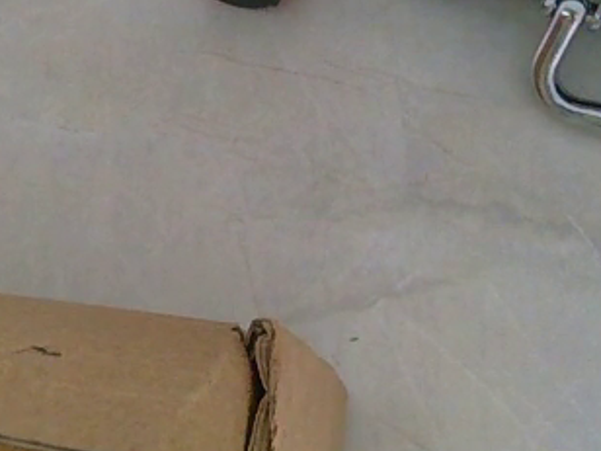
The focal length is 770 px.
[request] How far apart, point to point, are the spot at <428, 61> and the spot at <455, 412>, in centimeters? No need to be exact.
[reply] 12 centimeters.
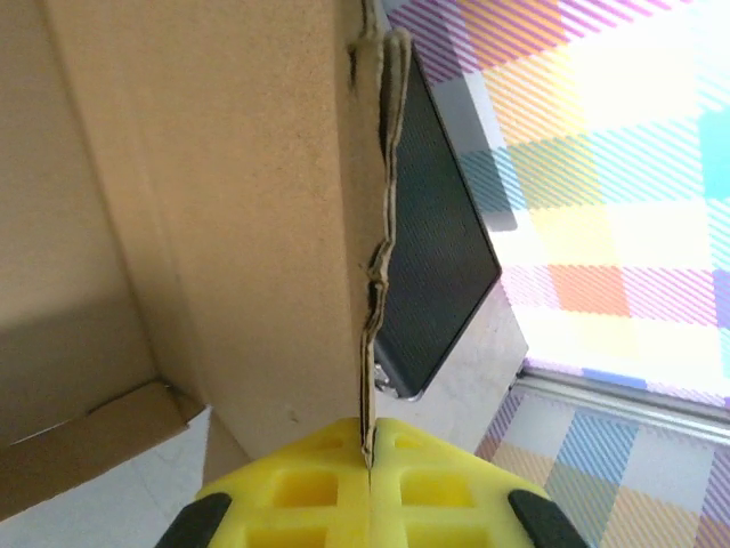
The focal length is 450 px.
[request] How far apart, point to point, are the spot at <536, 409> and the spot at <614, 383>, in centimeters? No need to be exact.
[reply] 13 centimeters.
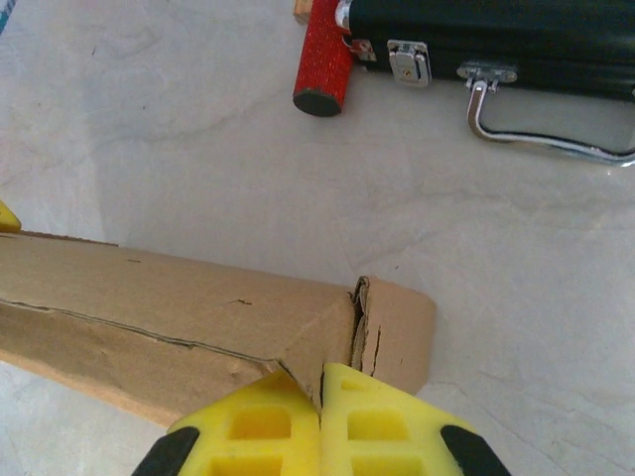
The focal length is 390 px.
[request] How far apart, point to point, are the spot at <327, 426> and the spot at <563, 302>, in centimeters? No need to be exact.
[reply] 21 centimeters.
